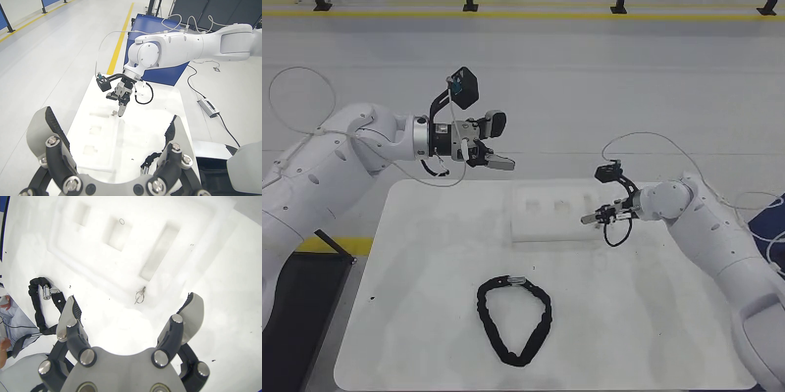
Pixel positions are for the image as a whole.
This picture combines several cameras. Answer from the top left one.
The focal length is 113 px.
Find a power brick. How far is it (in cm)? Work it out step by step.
Pixel: (209, 107)
Edge pixels: (202, 99), (216, 116)
Size in the image = √((216 - 202)² + (116 - 99)²) = 22 px
Real size ≈ 29.0 cm
Depth = focal length × real size / size in the image = 113 × 29.0 / 22 = 149.0 cm
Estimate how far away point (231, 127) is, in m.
1.36
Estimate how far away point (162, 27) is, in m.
0.88
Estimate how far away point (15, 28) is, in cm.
249.1
